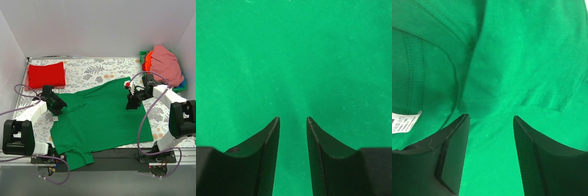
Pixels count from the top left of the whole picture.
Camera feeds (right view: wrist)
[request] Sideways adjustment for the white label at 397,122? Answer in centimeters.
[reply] 7.9 to the left
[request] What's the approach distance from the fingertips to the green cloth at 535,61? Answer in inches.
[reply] 2.1
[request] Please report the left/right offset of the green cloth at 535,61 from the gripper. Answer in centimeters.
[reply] 4.7 to the right
